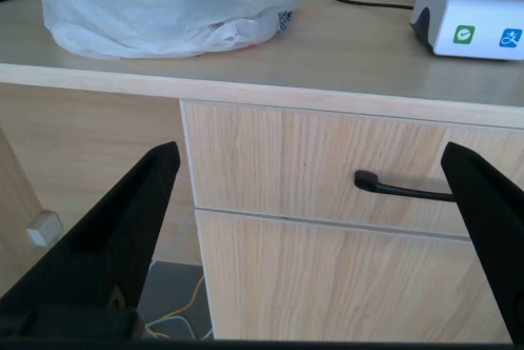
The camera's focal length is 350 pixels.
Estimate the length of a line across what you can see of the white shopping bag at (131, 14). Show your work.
Actual size ≈ 23.9 cm
Endpoints: (44, 14), (291, 14)
Size in the image = 291 − 44 = 247 px
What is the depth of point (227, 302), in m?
0.49
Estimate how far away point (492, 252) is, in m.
0.10
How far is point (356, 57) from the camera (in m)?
0.33
